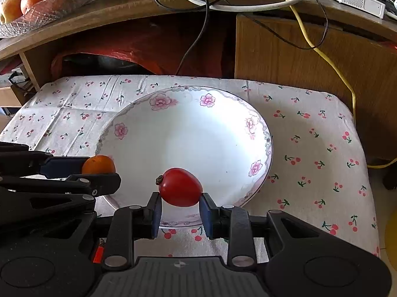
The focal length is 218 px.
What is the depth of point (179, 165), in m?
0.228
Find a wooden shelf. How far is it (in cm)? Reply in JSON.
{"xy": [127, 6], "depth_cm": 24.2}
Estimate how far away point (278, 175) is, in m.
0.208
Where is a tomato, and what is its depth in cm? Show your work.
Position in the image: (180, 187)
Opposite edges: (166, 202), (192, 174)
Size in pixels = √((192 - 166)² + (202 - 174)²) = 38 px
True size ≈ 2.6 cm
Distance from the camera = focal length · true size / size in pixels = 218 · 2.6 / 38 = 14.9 cm
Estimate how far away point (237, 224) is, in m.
0.083
